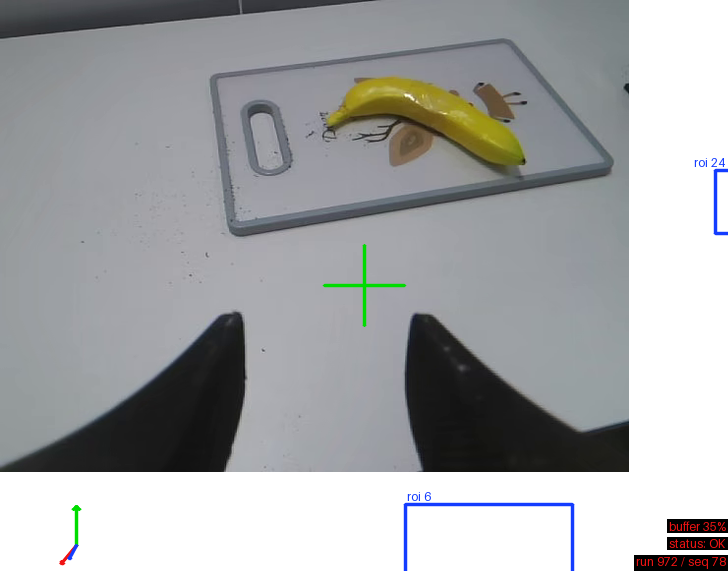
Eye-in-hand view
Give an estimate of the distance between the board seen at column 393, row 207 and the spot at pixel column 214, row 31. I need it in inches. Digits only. 14.5
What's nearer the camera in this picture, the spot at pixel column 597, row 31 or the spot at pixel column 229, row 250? spot at pixel column 229, row 250
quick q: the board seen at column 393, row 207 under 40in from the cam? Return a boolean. True
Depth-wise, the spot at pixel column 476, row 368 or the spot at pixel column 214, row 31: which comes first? spot at pixel column 476, row 368
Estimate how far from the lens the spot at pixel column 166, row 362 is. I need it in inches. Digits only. 13.9
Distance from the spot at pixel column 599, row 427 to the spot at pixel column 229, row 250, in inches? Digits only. 11.7
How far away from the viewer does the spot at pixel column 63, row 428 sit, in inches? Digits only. 12.9
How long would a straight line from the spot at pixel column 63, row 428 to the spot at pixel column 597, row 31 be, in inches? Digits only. 27.2
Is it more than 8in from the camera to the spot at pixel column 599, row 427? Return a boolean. True
